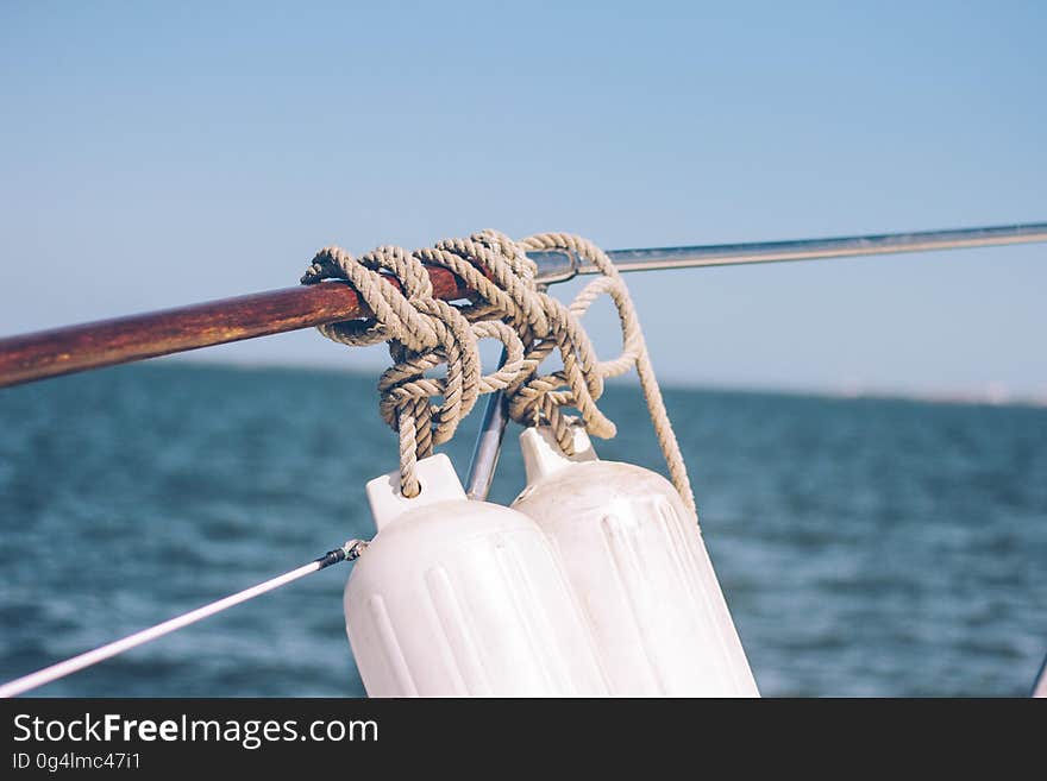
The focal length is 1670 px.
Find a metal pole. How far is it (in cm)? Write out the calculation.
Location: (488, 445)
Opposite edges: (476, 499), (505, 350)
Span in the image = √((505 - 476)² + (499 - 350)²) = 152 px
Real span ≈ 11.6 cm
Distance from the camera = focal length × real span / span in the image = 1670 × 11.6 / 152 = 127.4 cm
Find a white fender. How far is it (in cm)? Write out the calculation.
Location: (634, 572)
Opposite edges: (541, 429), (718, 696)
Span in the image = √((718 - 541)² + (696 - 429)²) = 320 px
Real span ≈ 22.3 cm
Distance from the camera = focal length × real span / span in the image = 1670 × 22.3 / 320 = 116.4 cm
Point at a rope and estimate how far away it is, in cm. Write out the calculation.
Location: (495, 320)
Opposite edges: (302, 281), (659, 391)
Span in the image = √((659 - 302)² + (391 - 281)²) = 374 px
Real span ≈ 27.3 cm
Distance from the camera = focal length × real span / span in the image = 1670 × 27.3 / 374 = 121.9 cm
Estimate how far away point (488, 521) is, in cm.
110.6
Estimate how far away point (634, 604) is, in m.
1.158
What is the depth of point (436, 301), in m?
1.184
